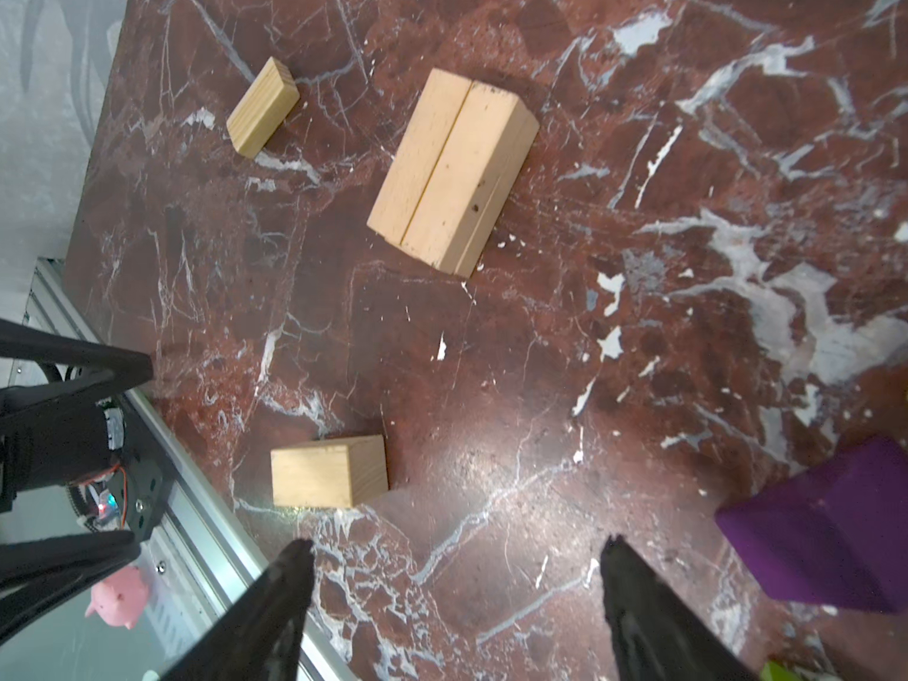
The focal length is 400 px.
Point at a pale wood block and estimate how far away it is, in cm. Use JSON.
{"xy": [323, 473], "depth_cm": 20.6}
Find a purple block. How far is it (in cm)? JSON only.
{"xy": [845, 537], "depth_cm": 10.7}
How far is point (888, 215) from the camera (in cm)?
12.8
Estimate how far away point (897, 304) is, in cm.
12.6
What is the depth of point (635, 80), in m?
0.169
